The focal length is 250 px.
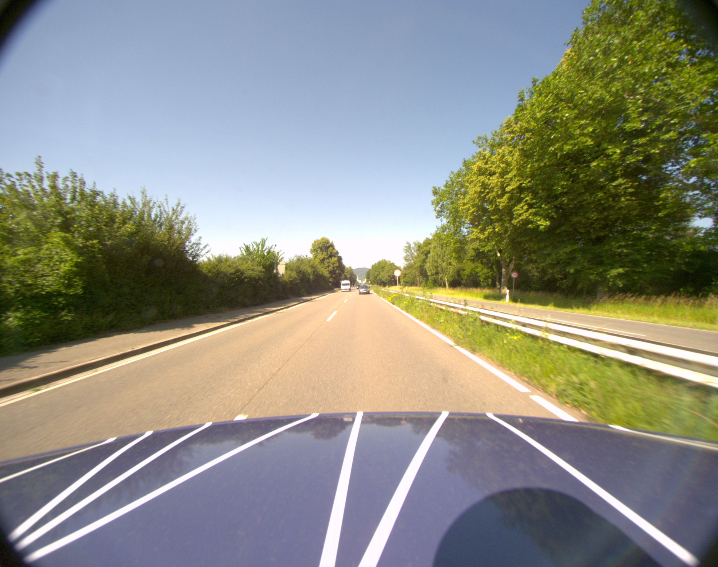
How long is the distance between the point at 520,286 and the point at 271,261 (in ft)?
125

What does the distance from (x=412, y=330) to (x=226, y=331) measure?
23.7 feet

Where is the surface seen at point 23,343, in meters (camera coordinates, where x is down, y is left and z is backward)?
(1.32, 7.79, -5.84)

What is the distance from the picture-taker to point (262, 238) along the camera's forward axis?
21541 millimetres

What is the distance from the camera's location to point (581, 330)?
9.53m

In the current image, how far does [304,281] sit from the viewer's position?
36.8 metres

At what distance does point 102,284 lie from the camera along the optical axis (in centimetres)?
809

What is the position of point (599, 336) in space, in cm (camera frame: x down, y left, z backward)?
(165, -793, -836)

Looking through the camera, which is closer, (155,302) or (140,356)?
(140,356)

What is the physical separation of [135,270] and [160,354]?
17.2 ft

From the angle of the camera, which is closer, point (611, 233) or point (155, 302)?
point (155, 302)

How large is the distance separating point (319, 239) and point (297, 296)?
1761 inches

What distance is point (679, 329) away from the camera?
10.4m

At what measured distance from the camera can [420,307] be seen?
1195cm

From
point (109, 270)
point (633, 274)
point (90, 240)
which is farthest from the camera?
point (633, 274)

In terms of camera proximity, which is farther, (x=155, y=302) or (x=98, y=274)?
(x=155, y=302)

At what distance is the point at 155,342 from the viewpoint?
7507 millimetres

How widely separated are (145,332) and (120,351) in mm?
2762

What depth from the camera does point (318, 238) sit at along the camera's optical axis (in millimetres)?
75438

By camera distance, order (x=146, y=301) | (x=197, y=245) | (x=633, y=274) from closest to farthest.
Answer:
(x=146, y=301) → (x=197, y=245) → (x=633, y=274)

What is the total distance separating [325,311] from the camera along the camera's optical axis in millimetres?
16221

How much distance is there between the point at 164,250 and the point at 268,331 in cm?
592

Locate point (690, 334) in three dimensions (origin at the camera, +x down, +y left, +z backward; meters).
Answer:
(1.79, -12.24, -9.36)
